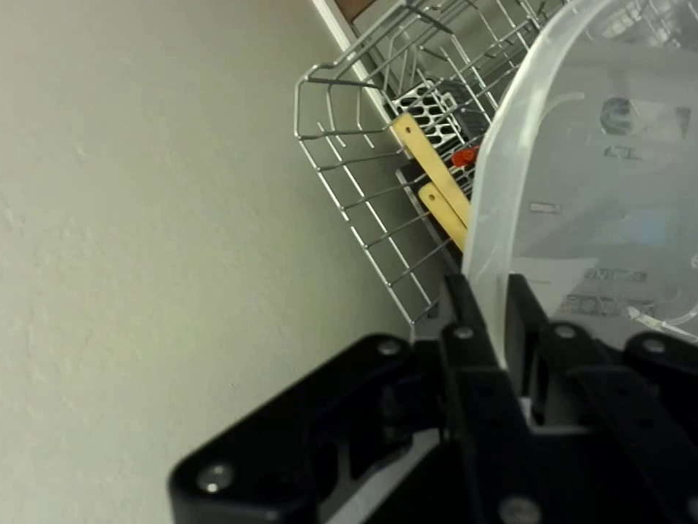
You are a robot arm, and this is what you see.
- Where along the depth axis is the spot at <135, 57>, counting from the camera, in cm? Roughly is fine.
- 58 centimetres or so.
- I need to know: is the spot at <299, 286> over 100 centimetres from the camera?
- no
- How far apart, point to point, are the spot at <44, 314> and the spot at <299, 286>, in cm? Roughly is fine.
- About 26 centimetres.
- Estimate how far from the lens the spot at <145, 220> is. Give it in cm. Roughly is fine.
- Looks like 48 centimetres.
